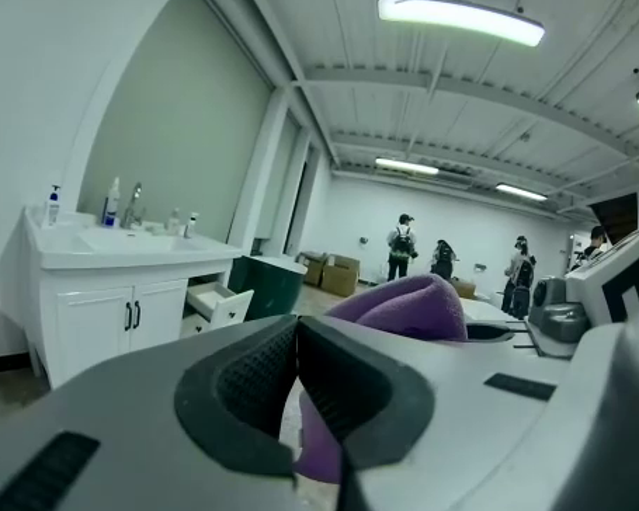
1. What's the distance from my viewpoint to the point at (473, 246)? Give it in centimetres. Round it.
It's about 420 cm away.
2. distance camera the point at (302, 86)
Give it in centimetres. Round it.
201 cm or so.
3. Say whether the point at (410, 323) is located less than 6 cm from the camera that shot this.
no
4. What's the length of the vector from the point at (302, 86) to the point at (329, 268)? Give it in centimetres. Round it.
They're about 275 cm apart.
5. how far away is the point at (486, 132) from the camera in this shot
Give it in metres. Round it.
It's about 2.33 m away.
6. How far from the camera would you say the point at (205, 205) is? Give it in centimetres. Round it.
The depth is 165 cm.
